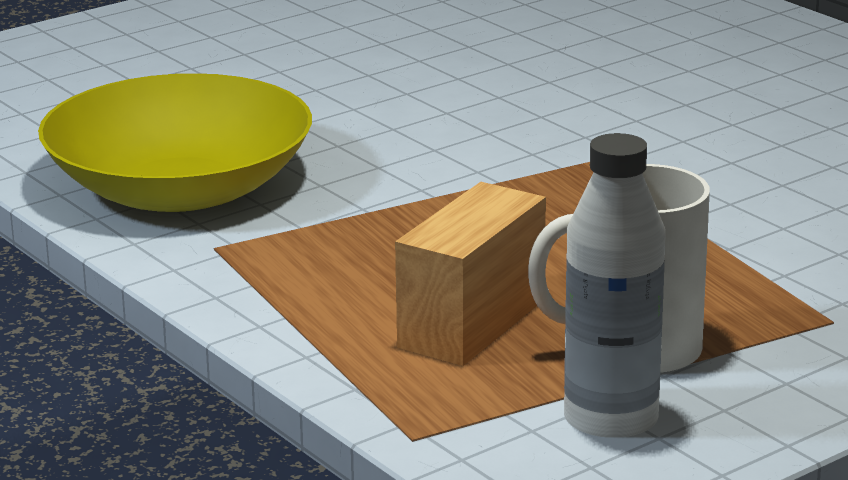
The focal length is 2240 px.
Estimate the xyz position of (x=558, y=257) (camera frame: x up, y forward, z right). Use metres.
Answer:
(-0.011, 1.431, 0.086)

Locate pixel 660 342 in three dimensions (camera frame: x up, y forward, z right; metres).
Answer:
(-0.056, 1.225, 0.129)

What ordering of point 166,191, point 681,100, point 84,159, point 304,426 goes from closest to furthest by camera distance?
1. point 304,426
2. point 166,191
3. point 84,159
4. point 681,100

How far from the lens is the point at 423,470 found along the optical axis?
120.1cm

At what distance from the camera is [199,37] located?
180.7 cm

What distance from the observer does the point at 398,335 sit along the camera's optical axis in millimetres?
1320

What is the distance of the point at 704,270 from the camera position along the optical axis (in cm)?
128.8

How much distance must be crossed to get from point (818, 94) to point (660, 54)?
0.14 meters

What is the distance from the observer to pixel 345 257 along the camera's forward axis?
1.43 meters

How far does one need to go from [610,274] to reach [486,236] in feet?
0.42

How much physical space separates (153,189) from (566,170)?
0.964 ft

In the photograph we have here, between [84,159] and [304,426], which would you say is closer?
[304,426]

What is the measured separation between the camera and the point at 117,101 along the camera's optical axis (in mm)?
1588

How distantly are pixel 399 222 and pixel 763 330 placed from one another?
0.885 ft

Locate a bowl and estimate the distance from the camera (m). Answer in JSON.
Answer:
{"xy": [176, 138], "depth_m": 1.591}

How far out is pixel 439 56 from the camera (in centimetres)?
176.2

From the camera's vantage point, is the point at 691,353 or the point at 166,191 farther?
the point at 166,191

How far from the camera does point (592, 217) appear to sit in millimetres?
1185
